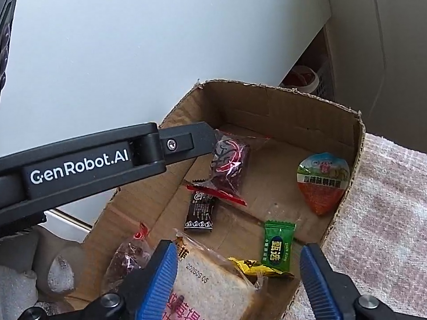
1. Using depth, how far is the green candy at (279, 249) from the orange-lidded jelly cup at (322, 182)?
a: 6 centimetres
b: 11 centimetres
a
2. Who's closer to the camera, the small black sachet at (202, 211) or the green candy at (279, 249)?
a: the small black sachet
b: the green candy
b
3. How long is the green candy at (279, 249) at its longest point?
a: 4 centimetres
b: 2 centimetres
a
